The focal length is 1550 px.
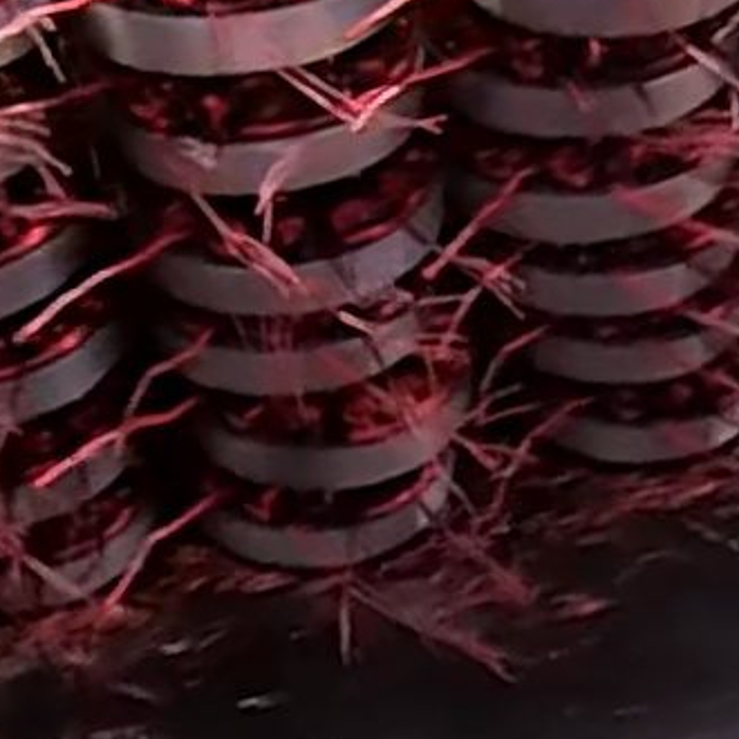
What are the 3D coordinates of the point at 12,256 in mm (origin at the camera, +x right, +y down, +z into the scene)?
(-94, -30, 404)

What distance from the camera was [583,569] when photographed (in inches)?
18.60

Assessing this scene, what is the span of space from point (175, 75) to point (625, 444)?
189 mm

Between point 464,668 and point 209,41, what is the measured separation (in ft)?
0.626

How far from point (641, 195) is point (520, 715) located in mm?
147

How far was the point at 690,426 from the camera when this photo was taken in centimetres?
48.1

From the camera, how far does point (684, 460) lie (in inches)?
19.49

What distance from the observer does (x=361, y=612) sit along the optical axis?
17.95 inches

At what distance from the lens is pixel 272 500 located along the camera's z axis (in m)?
0.458

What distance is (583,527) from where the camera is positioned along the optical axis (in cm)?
48.4

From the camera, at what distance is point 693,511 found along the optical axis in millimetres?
487

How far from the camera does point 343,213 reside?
401 millimetres

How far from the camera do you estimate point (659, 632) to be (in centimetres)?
45.5

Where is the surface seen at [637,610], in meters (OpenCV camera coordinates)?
(0.079, 0.071, 0.461)

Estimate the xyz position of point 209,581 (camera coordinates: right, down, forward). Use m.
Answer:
(-0.049, 0.064, 0.473)

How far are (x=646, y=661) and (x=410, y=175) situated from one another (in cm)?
15.5
